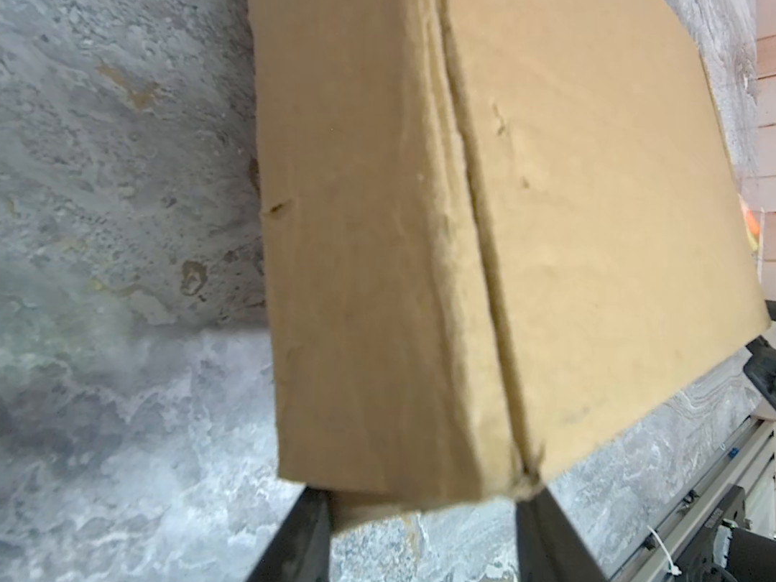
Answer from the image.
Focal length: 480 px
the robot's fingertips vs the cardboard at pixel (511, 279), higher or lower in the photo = lower
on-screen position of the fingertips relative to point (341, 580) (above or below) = above
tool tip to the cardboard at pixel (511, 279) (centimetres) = 5.0
